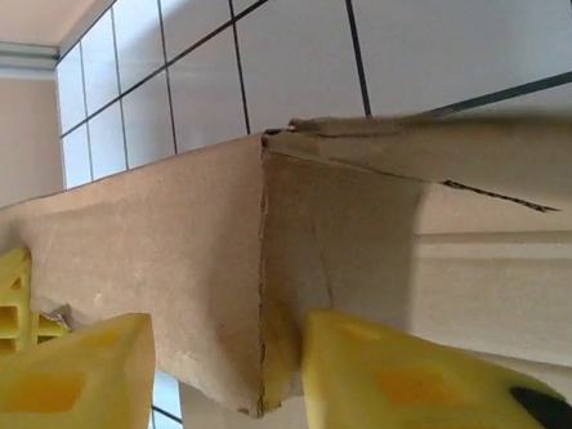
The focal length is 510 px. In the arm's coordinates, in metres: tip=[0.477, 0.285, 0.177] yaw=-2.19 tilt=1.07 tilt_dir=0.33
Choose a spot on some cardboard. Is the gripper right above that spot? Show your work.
Cardboard: at (226, 240)
Spot straight below the gripper: (227, 337)
Error right in the picture ~ -0.001 m
Error up in the picture ~ 0.017 m
Picture right, in the arm's axes = (cos(yaw), sin(yaw)) = (cos(-2.19), sin(-2.19)) = (-0.580, -0.814)
Picture up, in the arm's axes = (-sin(yaw), cos(yaw)) = (0.814, -0.580)
Move = error right * picture right + error up * picture up = -0.001 * (-0.580, -0.814) + 0.017 * (0.814, -0.580) = (0.014, -0.009) m
Goal = tip + move = (0.477, 0.285) + (0.014, -0.009) = (0.491, 0.276) m
Length of the move = sqrt(0.014**2 + (-0.009)**2) = 0.017 m
Lined up (within 0.02 m)? 0.017 < 0.02, so yes
